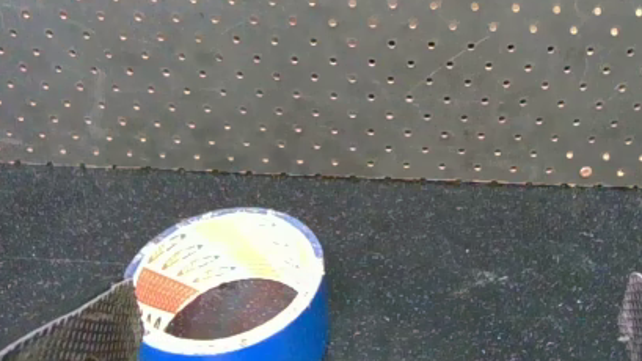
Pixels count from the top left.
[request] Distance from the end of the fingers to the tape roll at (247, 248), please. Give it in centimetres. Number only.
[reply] 20.4
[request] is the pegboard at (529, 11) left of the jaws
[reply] no
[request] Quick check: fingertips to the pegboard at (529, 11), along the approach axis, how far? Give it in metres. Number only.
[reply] 0.247
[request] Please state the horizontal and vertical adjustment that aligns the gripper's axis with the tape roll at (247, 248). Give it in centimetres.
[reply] 7.8 to the left, then 12.1 down
